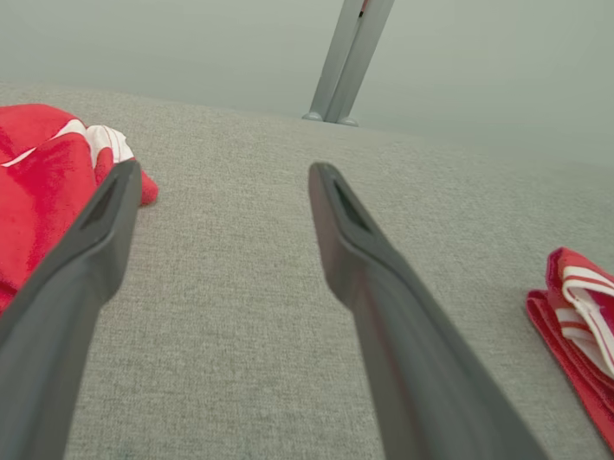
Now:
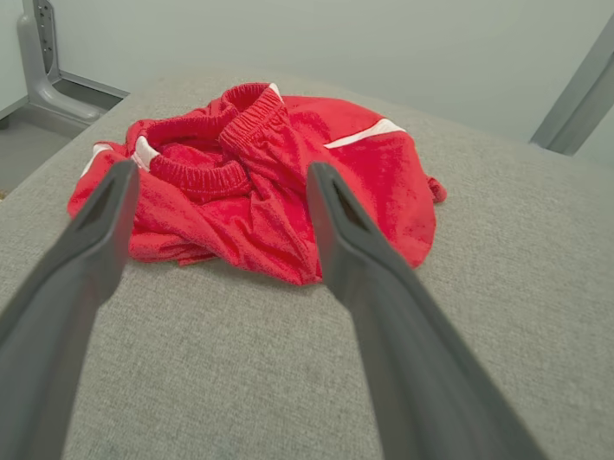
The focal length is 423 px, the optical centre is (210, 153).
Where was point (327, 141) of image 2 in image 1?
[10, 158]
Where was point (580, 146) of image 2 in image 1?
[350, 111]
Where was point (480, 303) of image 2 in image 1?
[172, 318]
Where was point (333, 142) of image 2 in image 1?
[15, 158]
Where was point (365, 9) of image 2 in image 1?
[127, 2]
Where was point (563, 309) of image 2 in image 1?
[269, 296]
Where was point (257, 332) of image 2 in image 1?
out of view
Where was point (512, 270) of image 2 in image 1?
[219, 264]
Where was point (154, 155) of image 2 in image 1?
out of view
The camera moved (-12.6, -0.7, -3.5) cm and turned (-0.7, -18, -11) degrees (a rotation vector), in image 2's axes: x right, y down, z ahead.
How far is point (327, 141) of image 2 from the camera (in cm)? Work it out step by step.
Match in image 1: (10, 158)
Lens distortion: small
Corrected for the turn = (10, 158) rotated by (0.7, 18, 11) degrees = (158, 130)
Parallax in x = 158 - 327 = -169 px
Pixels from centre = 158 - 210 = -52 px
Depth = (focal length × move right - pixels from centre × move ahead) / parallax = (423 × (-12.6) - (-52) × (-3.5)) / (-169) = (-5329.8 - 182) / (-169) = -5511.8 / (-169) = 32.6 cm
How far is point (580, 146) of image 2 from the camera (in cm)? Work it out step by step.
Match in image 1: (350, 111)
Lens distortion: too large to triangulate
Depth ≈ 67.1 cm
